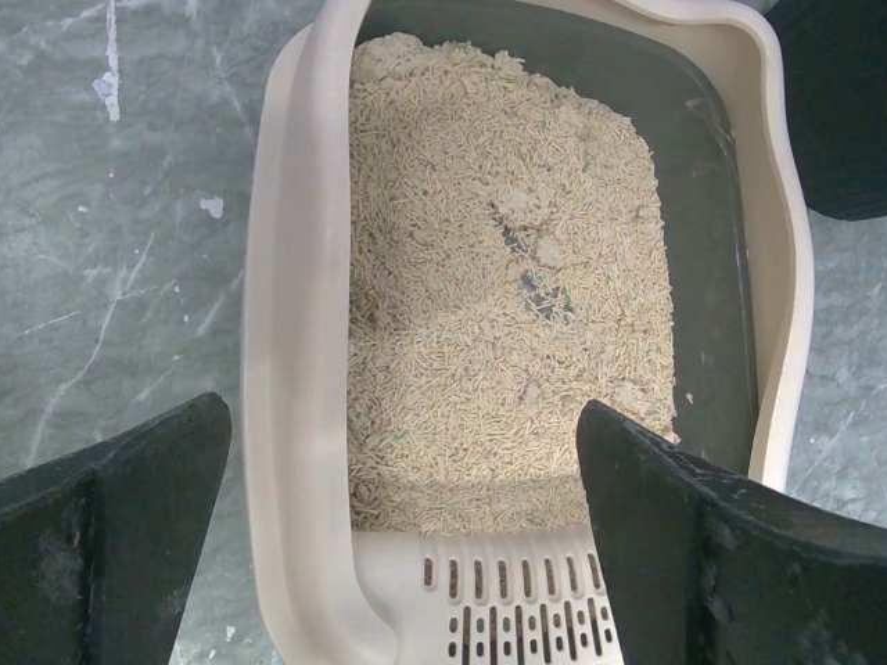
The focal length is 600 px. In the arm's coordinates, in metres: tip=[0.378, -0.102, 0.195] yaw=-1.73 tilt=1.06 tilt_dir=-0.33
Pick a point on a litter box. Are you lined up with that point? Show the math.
Litter box: pixel (404, 599)
Where the gripper would land, going straight down: (342, 411)
Gap right in the picture ≈ 0.033 m
Gap up in the picture ≈ -0.079 m
Picture right, in the arm's axes = (cos(yaw), sin(yaw)) = (cos(-1.73), sin(-1.73)) = (-0.159, -0.987)
Picture up, in the arm's axes = (-sin(yaw), cos(yaw)) = (0.987, -0.159)
Move = gap right × picture right + gap up × picture up = 0.033 × (-0.159, -0.987) + (-0.079) × (0.987, -0.159) = (-0.083, -0.020) m
Goal = tip + move = (0.378, -0.102) + (-0.083, -0.020) = (0.295, -0.122) m
Distance to move = √((-0.083)² + (-0.020)²) = 0.085 m
Lined up (within 0.02 m)? 0.085 ≥ 0.02, so no
